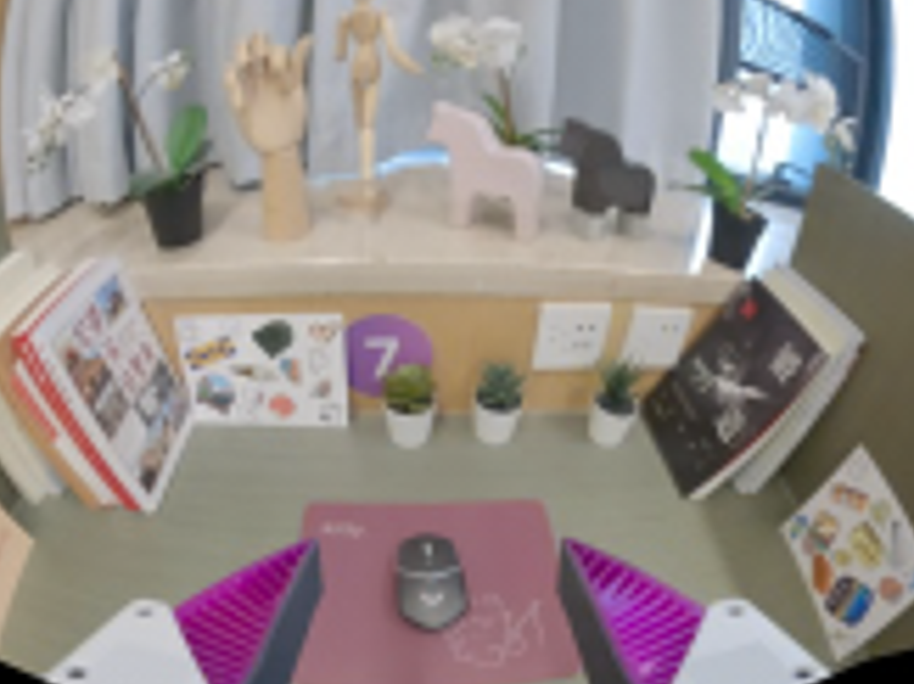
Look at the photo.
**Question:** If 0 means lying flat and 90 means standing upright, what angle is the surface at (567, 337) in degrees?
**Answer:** roughly 86°

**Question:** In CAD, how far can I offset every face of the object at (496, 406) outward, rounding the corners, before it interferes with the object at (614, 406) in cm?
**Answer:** roughly 9.2 centimeters

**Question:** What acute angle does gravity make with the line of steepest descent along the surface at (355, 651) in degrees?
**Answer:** roughly 90°

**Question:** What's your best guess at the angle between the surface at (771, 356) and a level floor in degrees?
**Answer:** roughly 64°

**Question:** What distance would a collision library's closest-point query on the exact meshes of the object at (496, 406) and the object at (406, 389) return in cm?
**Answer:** roughly 5.0 centimeters

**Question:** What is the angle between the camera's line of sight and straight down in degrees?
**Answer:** roughly 56°

